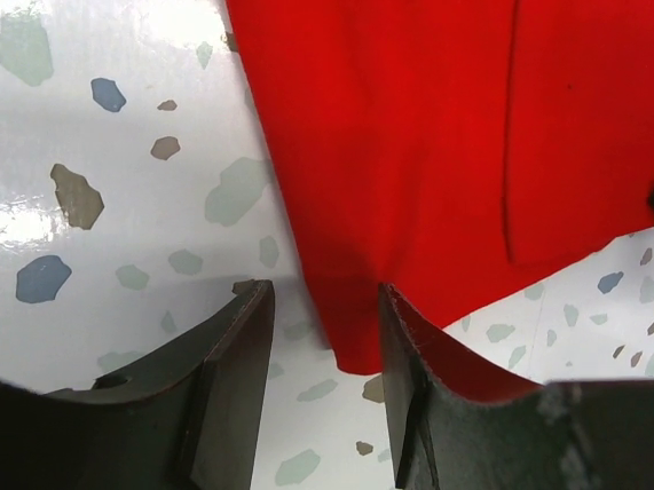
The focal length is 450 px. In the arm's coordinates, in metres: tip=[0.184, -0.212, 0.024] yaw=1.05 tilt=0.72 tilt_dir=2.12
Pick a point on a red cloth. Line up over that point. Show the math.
Red cloth: at (376, 44)
Going straight down, the gripper lands at: (314, 282)
Gap right in the image ≈ 0.023 m
Gap up in the image ≈ 0.081 m
Image right, in the arm's axes = (cos(yaw), sin(yaw)) = (cos(1.05), sin(1.05)) = (0.498, 0.867)
Image up, in the arm's axes = (-sin(yaw), cos(yaw)) = (-0.867, 0.498)
Move = gap right · image right + gap up · image up = 0.023 · (0.498, 0.867) + 0.081 · (-0.867, 0.498) = (-0.059, 0.060) m
Goal = tip + move = (0.184, -0.212) + (-0.059, 0.060) = (0.125, -0.152) m
Distance to move = √((-0.059)² + 0.060²) = 0.084 m
Already lined up (within 0.02 m)? 0.084 ≥ 0.02, so no
